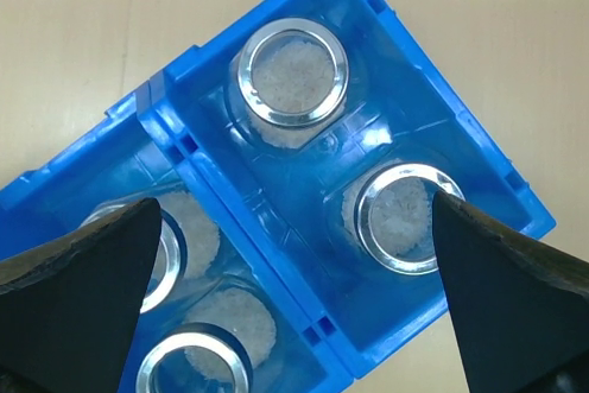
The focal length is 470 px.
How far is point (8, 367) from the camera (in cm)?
8.0
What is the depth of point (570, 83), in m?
0.396
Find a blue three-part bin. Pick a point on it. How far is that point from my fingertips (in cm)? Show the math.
Where the fingertips would meet: pixel (294, 206), depth ≈ 14.9 cm
Blue three-part bin: pixel (293, 165), depth ≈ 38.7 cm
Ahead = object depth - fingertip depth = 38.7 - 14.9 = 23.8 cm
Right of the fingertips ≈ -0.9 cm
Down from the fingertips ≈ -0.3 cm
Distance = √(ahead² + right² + down²) = √(23.8² + (-0.9)² + (-0.3)²) = 23.8 cm
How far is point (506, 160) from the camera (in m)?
0.279
